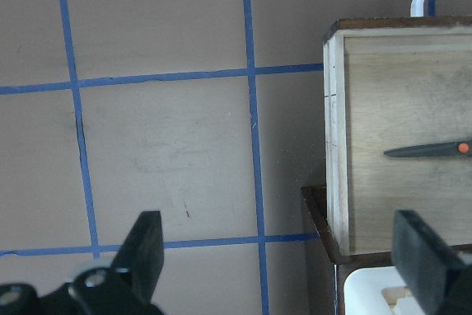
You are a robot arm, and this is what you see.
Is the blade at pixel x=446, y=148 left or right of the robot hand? right
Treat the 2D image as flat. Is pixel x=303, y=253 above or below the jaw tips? below
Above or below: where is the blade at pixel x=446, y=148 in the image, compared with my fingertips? above
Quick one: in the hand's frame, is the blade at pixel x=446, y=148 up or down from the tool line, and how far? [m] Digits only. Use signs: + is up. -0.040
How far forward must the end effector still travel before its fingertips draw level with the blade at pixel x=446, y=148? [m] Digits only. 0.242
